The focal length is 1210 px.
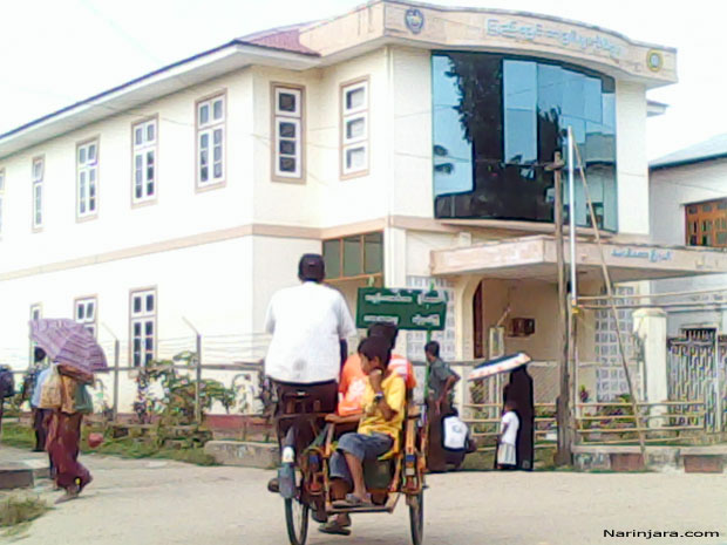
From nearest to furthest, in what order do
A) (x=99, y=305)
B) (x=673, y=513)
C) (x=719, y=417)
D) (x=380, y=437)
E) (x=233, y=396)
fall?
(x=380, y=437) < (x=673, y=513) < (x=719, y=417) < (x=233, y=396) < (x=99, y=305)

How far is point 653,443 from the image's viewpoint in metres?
16.4

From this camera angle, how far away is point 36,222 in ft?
95.7

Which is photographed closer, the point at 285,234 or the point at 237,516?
the point at 237,516

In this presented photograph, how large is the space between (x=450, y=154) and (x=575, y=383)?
7.23 meters

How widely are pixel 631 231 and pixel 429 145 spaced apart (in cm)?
511

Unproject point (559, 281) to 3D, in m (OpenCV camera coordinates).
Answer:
(2.49, 0.12, 15.30)

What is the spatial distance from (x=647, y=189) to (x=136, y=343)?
1104 cm

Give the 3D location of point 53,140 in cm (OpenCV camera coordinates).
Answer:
(-726, -310, 2827)

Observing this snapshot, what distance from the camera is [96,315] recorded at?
26328mm

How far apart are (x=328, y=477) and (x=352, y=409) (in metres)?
0.49

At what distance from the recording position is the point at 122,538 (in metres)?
9.05

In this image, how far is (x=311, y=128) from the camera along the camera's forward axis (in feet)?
73.5

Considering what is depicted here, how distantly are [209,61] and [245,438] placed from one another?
25.0ft

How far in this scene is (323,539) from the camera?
8641 millimetres

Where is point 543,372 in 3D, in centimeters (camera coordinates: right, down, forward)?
(349, 193, 2341)

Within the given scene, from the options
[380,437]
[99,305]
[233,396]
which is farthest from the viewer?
[99,305]

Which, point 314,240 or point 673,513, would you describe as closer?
point 673,513

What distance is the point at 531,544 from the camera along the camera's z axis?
26.8ft

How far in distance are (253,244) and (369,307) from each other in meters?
7.21

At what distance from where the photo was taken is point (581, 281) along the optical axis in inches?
938

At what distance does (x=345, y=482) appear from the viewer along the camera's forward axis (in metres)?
7.68

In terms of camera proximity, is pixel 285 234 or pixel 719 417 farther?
pixel 285 234
